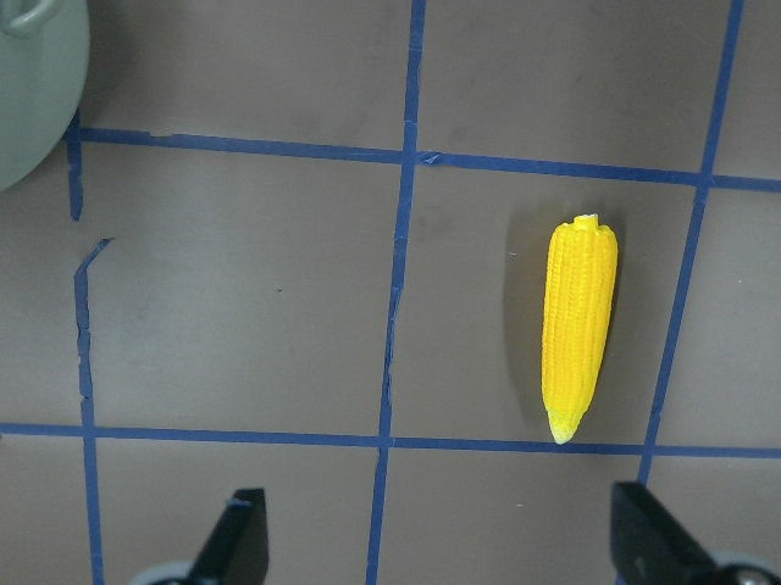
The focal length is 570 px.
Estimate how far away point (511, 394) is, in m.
0.49
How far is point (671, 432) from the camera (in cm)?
50.8
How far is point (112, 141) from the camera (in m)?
0.41
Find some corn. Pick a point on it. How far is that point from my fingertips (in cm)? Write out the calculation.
Where the fingertips would meet: at (435, 498), depth ≈ 16.0 cm
Corn: at (583, 246), depth ≈ 41.4 cm
Forward = object depth - fingertip depth = 41.4 - 16.0 = 25.4 cm
Right of the fingertips ≈ 12.8 cm
Down from the fingertips ≈ -9.3 cm
Straight-line distance = sqrt(forward^2 + right^2 + down^2) = sqrt(25.4^2 + 12.8^2 + (-9.3)^2) = 29.9 cm
